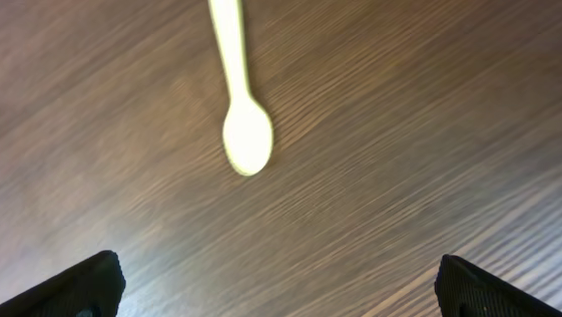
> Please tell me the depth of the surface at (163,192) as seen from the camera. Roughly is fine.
0.24 metres
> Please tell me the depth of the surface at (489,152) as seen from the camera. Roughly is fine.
0.22 metres
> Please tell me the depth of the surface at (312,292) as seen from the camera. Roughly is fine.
0.22 metres
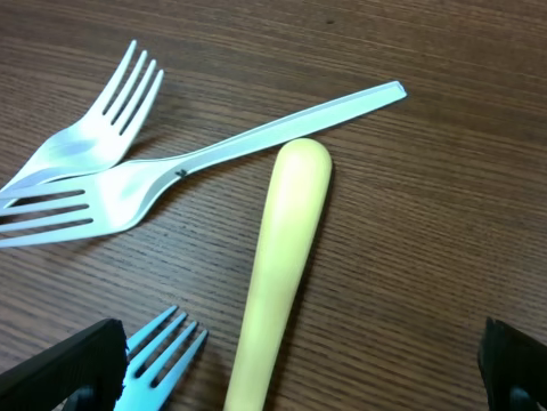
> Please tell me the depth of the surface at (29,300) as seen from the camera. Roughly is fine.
0.15 metres
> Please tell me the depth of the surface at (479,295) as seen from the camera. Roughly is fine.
0.13 metres
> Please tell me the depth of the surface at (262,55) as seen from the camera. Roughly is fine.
0.17 metres
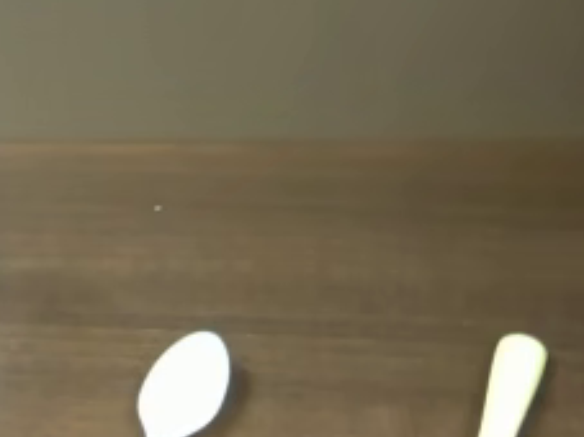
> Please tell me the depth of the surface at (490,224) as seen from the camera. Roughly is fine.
0.54 metres
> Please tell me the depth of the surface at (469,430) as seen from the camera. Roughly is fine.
0.38 metres
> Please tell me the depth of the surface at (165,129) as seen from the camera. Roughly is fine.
0.62 metres
